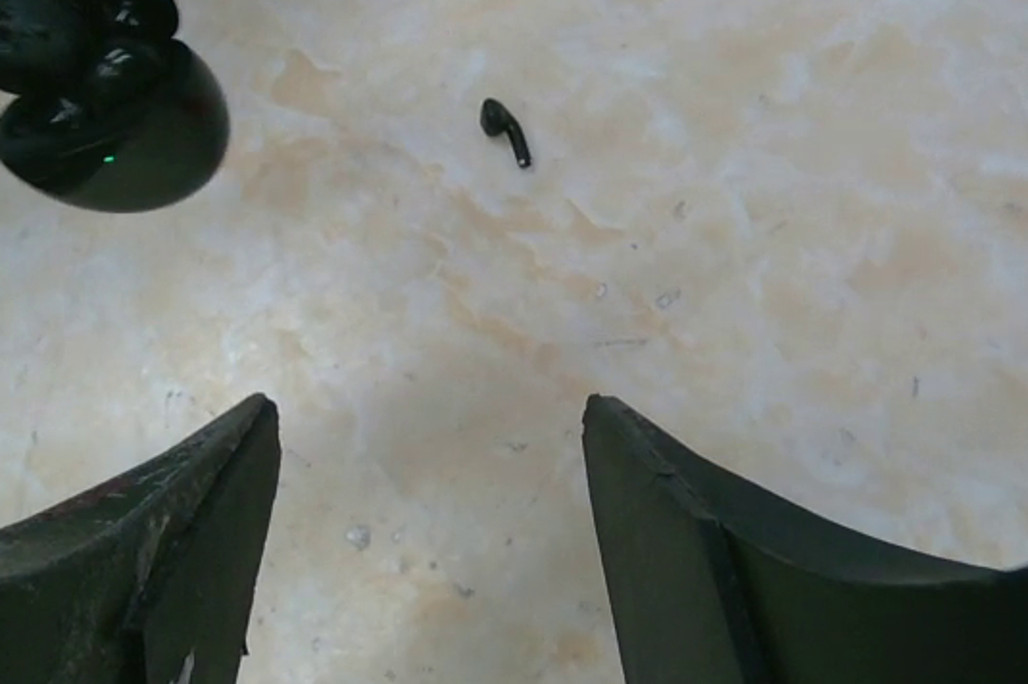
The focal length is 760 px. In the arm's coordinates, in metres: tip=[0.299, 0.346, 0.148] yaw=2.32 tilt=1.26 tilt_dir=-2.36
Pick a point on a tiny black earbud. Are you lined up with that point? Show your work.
Tiny black earbud: pixel (496, 118)
Spot straight below the gripper: (482, 506)
Error right in the picture ≈ 0.010 m
Error up in the picture ≈ 0.155 m
Picture right, in the arm's axes = (cos(yaw), sin(yaw)) = (cos(2.32), sin(2.32)) = (-0.681, 0.732)
Picture up, in the arm's axes = (-sin(yaw), cos(yaw)) = (-0.732, -0.681)
Move = error right × picture right + error up × picture up = 0.010 × (-0.681, 0.732) + 0.155 × (-0.732, -0.681) = (-0.120, -0.098) m
Goal = tip + move = (0.299, 0.346) + (-0.120, -0.098) = (0.179, 0.248) m
Distance to move = √((-0.120)² + (-0.098)²) = 0.155 m
Lined up (within 0.02 m)? 0.155 ≥ 0.02, so no
